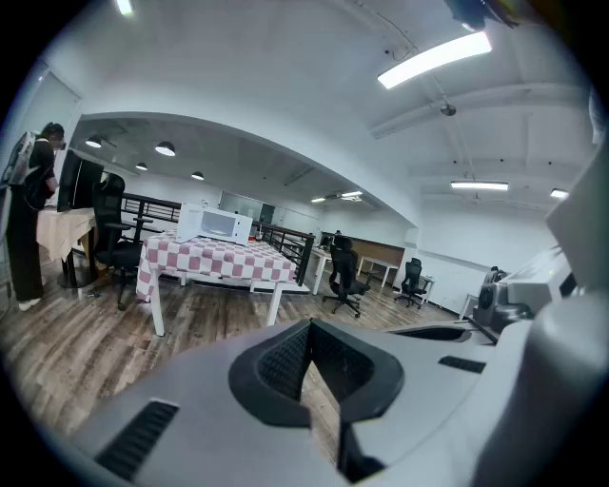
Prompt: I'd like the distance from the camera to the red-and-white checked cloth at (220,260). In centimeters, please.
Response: I'd say 82.0 cm.

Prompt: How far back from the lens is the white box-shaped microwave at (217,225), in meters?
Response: About 1.120 m from the camera.

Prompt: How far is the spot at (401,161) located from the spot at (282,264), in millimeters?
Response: Somewhere around 3929 mm.

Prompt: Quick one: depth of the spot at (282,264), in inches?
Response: 40.9 in.

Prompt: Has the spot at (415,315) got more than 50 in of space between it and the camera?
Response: Yes.

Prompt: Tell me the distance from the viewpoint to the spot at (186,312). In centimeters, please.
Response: I'd say 104.9 cm.

